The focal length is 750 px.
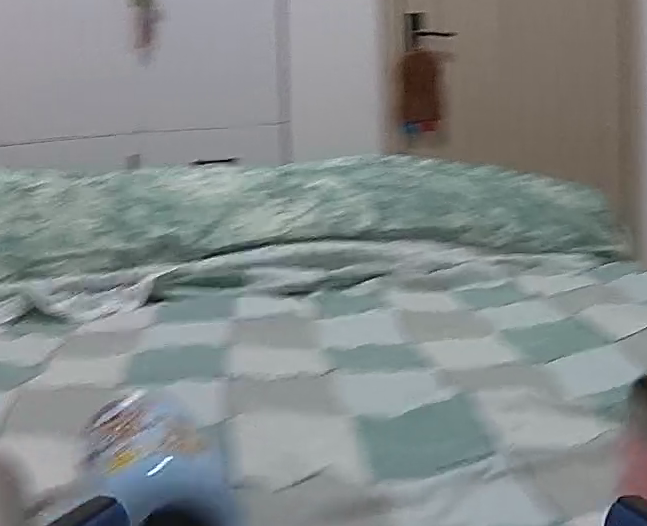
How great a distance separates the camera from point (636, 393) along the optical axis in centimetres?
31.8

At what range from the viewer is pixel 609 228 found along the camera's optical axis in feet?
4.109

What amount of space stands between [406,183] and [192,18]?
126.6 centimetres

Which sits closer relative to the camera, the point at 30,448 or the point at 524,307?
the point at 30,448

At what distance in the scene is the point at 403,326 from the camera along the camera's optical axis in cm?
85.8

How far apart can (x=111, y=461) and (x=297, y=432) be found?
0.694 ft

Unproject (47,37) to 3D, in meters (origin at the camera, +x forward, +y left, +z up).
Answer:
(2.082, 0.833, 0.686)

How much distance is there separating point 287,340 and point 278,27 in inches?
62.70

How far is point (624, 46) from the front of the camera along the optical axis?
2.364m

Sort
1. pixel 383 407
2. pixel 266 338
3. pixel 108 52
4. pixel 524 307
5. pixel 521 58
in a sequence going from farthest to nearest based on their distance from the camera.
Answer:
pixel 521 58, pixel 108 52, pixel 524 307, pixel 266 338, pixel 383 407

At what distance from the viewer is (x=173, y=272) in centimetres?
101.2

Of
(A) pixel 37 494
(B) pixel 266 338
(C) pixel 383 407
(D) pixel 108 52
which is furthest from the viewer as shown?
(D) pixel 108 52

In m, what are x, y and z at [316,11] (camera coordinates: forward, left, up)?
(2.196, 0.028, 0.767)

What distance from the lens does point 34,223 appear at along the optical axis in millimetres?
1128

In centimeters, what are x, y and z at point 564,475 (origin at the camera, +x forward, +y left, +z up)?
(46.4, -15.9, -14.0)

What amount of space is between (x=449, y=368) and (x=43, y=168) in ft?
5.824

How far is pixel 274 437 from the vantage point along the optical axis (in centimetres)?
55.2

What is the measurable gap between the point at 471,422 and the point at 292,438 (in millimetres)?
139

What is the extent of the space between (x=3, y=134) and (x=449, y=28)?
1.412 metres

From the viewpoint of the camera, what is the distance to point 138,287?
0.987m

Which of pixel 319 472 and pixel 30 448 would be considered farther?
pixel 30 448

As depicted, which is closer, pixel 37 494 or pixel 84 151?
pixel 37 494

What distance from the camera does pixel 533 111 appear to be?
2354mm
